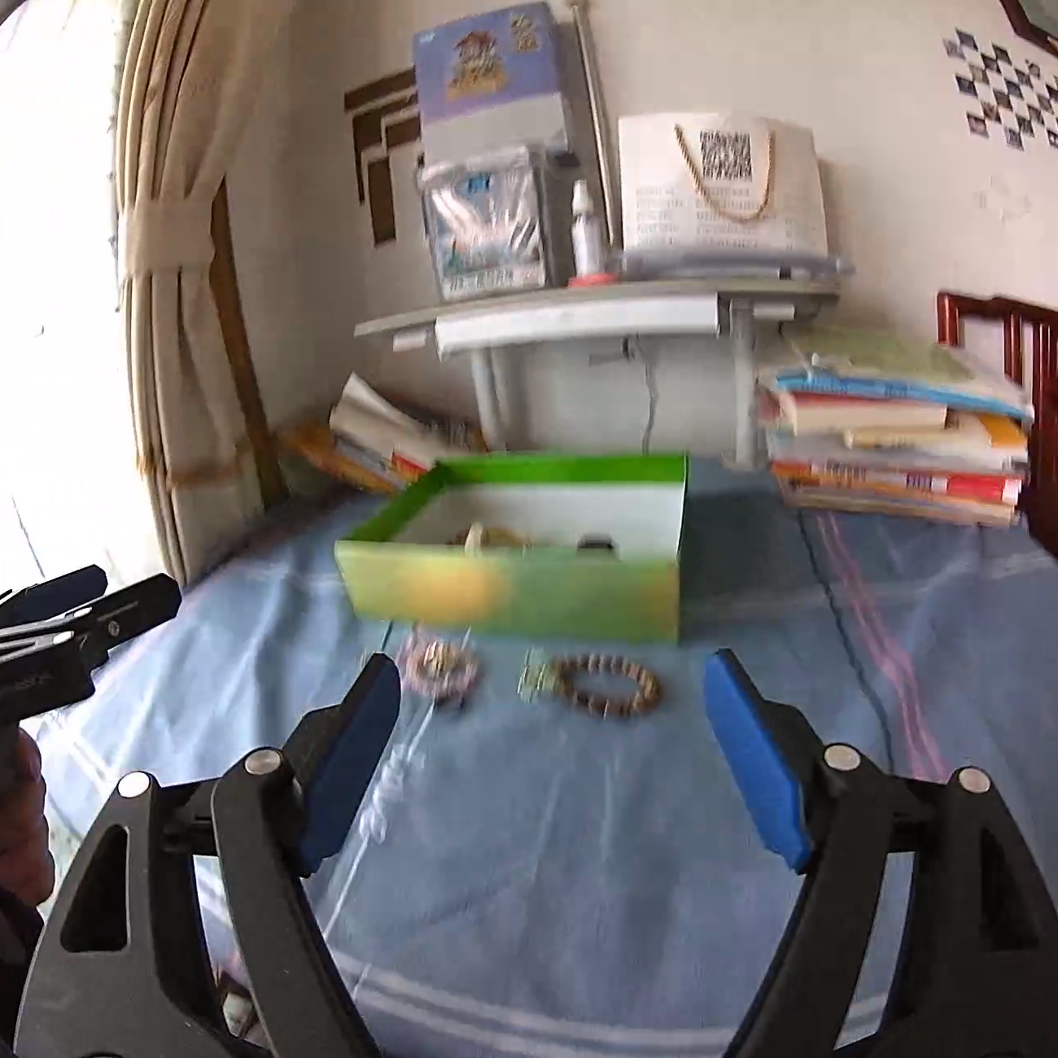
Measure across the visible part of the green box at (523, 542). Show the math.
Actual size ≈ 29.8 cm
Opposite edges: (351, 535), (679, 549)
Size in the image = √((679 − 351)² + (549 − 535)²) = 328 px
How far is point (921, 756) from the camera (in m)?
0.211
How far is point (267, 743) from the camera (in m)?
0.284
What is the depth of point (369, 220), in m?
0.633
